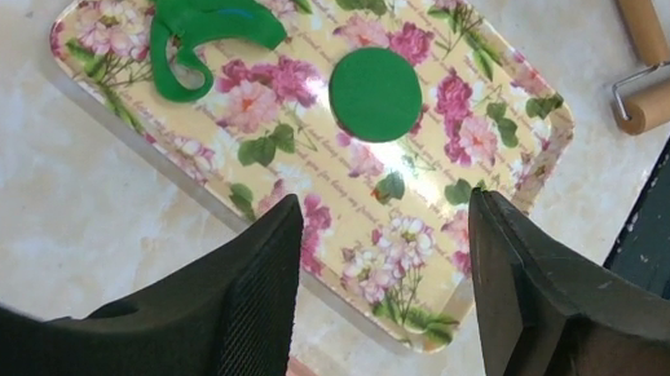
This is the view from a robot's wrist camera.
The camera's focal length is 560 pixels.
In a copy of this image mirrored top-to-bottom, is the dough at (203, 31) to the right or left of the wooden roller at (643, 17)?
A: right
B: left

B

If the robot grabbed the neat round green wrapper at (375, 93) when it meant to grab the dough at (203, 31), did it err to the right or left?
A: left
B: right

B

Counting pixel rows from the top of the image, which of the dough at (203, 31) or the neat round green wrapper at (375, 93) has the higher row index?
A: the dough
B: the neat round green wrapper

B

Someone behind the camera is looking at the neat round green wrapper at (375, 93). Which way should they turn their head to see the wooden roller at (643, 17), left or right?
A: left
B: right

B

